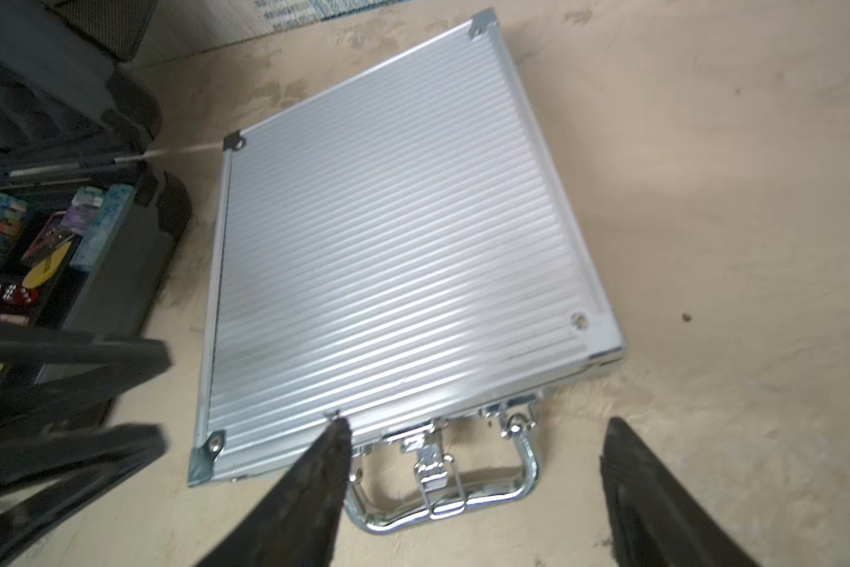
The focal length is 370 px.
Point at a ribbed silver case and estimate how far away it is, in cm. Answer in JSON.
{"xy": [409, 298], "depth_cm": 17.9}
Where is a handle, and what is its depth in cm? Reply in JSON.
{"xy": [445, 502], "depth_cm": 19.1}
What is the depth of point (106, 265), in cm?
27.3
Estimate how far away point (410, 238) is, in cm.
19.3
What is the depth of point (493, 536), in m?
0.181
